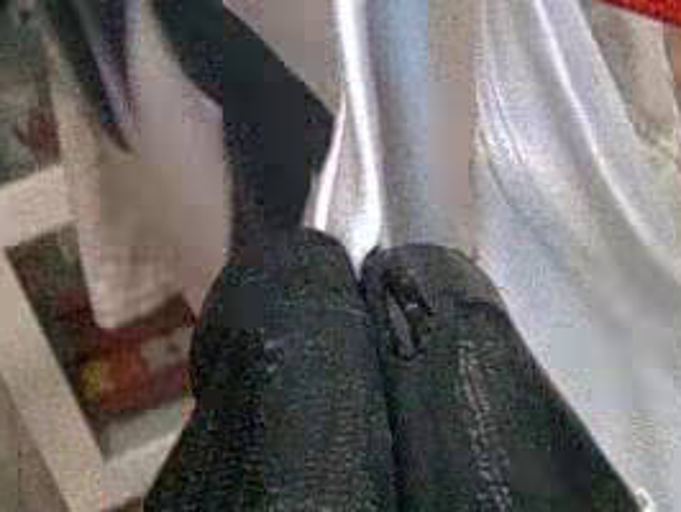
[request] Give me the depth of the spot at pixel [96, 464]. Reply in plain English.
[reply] Measured from the camera, the spot at pixel [96, 464] is 121.3 cm away.
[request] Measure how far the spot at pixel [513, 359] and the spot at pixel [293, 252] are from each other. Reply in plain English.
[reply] The estimated distance from the spot at pixel [293, 252] to the spot at pixel [513, 359] is 2.1 cm.
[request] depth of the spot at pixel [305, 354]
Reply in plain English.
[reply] Seen from the camera, the spot at pixel [305, 354] lies at a depth of 7.2 cm.
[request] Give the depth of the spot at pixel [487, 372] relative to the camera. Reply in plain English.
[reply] Along the camera's viewing axis, the spot at pixel [487, 372] is 7.1 cm out.
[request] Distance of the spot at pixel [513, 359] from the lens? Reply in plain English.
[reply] The depth of the spot at pixel [513, 359] is 7.3 cm.
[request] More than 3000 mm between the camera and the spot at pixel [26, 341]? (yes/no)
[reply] No
